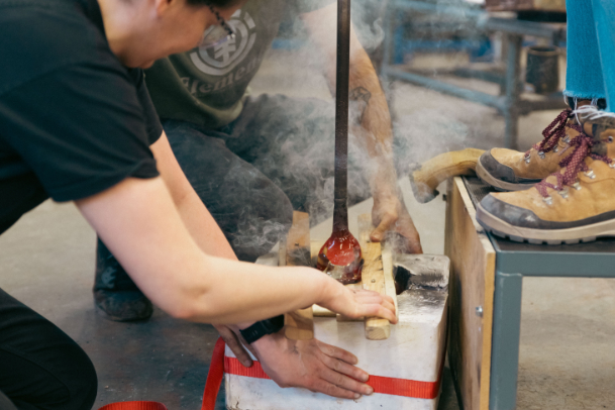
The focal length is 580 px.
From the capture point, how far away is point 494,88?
5.12 metres

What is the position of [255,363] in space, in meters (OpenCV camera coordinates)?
(-0.10, 0.32, 1.18)

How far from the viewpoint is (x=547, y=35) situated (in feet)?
10.4

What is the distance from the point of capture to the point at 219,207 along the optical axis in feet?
5.07

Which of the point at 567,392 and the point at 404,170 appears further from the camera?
the point at 404,170

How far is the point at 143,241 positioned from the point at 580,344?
1.29m

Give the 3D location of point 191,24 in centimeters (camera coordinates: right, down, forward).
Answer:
(-16, -25, 79)

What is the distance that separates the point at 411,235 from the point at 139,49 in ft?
2.72

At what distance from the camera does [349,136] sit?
1648 mm

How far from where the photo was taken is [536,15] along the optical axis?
3.29m

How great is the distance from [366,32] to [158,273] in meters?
3.07

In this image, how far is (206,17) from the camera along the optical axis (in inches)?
31.2

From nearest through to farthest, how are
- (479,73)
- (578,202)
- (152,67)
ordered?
(578,202)
(152,67)
(479,73)

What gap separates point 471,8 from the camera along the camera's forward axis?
167 inches

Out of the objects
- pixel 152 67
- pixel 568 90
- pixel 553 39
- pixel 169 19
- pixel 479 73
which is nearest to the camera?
pixel 169 19

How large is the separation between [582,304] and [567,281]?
0.17 metres

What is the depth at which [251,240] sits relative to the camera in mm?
1547

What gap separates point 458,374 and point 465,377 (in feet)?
0.42

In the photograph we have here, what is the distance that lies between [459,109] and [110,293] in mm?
3209

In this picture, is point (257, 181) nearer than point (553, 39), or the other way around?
point (257, 181)

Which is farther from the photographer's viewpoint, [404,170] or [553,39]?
[553,39]

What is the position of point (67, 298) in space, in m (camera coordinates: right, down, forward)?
(-0.77, 0.30, 1.88)

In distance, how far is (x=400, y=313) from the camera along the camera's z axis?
1117mm
